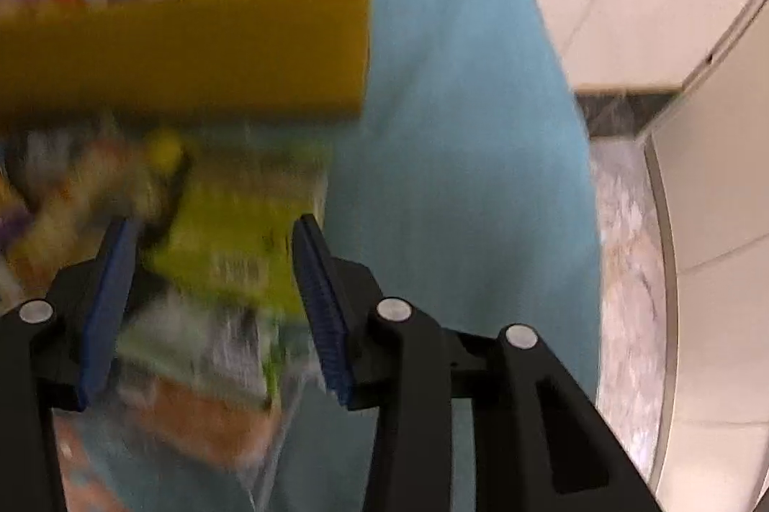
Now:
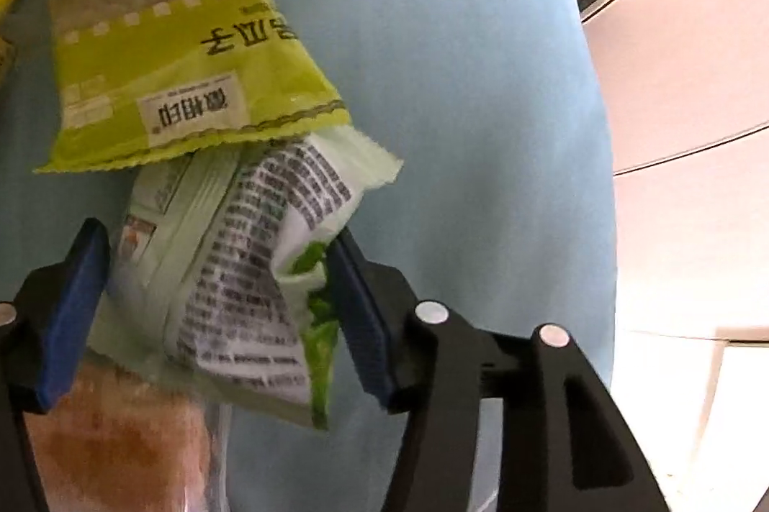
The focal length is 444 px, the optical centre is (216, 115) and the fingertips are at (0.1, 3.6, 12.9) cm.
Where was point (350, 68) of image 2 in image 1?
[399, 240]
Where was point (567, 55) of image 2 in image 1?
[569, 217]
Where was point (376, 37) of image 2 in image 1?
[423, 216]
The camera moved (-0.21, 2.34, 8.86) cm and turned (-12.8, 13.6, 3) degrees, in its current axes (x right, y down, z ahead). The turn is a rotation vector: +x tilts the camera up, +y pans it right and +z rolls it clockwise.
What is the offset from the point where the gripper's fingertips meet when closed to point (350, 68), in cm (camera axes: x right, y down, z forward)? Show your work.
Same point in image 1: (399, 240)
Lens distortion: too large to triangulate
Depth by eye: about 15.3 cm
Right of the camera: about 4.8 cm
Down from the camera: about -1.7 cm
From the fingertips = (right, down, depth) - fingertips = (4.8, -1.7, 15.3) - (0.1, 3.6, 12.9) = (4.7, -5.3, 2.4) cm
If I closed now, would that point be between the fingertips? no
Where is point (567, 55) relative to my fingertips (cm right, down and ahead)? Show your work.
Same point in image 1: (569, 217)
Lens distortion: too large to triangulate
Depth by eye: about 15.0 cm
Right of the camera: about 15.6 cm
Down from the camera: about -2.7 cm
From the fingertips = (right, down, depth) - fingertips = (15.6, -2.7, 15.0) - (0.1, 3.6, 12.9) = (15.5, -6.3, 2.1) cm
If I closed now, would that point be between the fingertips? no
